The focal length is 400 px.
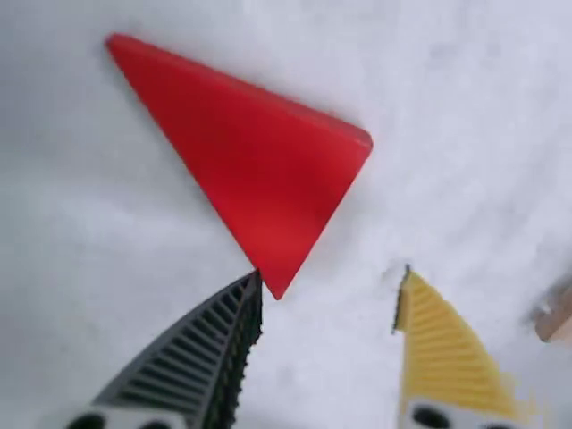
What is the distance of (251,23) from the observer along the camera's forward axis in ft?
0.317

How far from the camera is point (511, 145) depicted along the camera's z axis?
0.119 m

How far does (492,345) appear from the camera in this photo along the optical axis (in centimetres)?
18.0

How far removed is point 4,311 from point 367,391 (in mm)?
165

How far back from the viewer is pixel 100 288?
15.1 centimetres

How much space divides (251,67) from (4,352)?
0.542ft

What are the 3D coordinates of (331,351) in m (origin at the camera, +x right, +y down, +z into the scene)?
(0.020, 0.061, 0.180)

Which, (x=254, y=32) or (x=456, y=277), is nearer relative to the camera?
(x=254, y=32)

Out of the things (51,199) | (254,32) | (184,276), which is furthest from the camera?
(184,276)

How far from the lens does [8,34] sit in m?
0.095

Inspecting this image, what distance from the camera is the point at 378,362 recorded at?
0.186m

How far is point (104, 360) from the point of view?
17.9 cm

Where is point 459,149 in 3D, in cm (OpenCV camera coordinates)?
(5.1, -1.9, 11.9)

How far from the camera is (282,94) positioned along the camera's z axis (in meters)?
0.107

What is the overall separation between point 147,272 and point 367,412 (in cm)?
14.1

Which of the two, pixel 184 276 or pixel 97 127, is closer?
pixel 97 127

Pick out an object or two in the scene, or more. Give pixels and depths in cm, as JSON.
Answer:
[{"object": "red triangle", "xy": [246, 169], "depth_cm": 11.1}]

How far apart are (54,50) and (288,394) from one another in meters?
0.174
